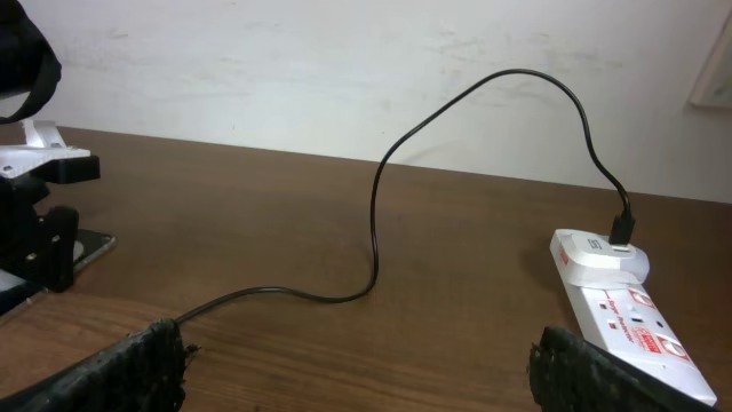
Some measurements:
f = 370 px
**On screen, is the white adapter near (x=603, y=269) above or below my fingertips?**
The white adapter near (x=603, y=269) appears above the fingertips in the picture.

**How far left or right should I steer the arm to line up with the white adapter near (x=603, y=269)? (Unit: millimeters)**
The lateral move that lines the hand up with the white adapter near (x=603, y=269) is 210 mm to the right.

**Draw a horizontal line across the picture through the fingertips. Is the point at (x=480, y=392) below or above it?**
The point at (x=480, y=392) appears below the fingertips in the picture.

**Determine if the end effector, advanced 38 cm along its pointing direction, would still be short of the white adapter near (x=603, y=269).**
No

